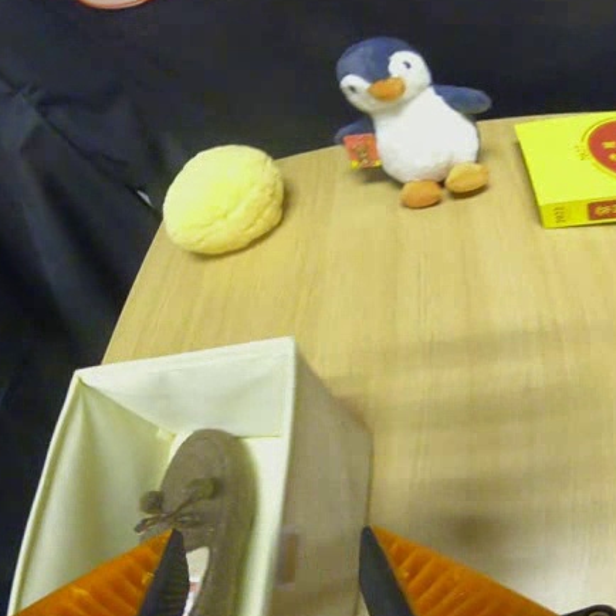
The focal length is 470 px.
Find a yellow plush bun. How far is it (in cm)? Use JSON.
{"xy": [222, 207], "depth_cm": 53.6}
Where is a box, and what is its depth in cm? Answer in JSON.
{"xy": [246, 389], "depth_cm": 31.8}
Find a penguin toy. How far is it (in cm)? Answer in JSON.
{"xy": [416, 122], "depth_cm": 43.7}
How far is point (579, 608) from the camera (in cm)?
22.7
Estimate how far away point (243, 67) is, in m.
0.647
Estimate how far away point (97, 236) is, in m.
1.012
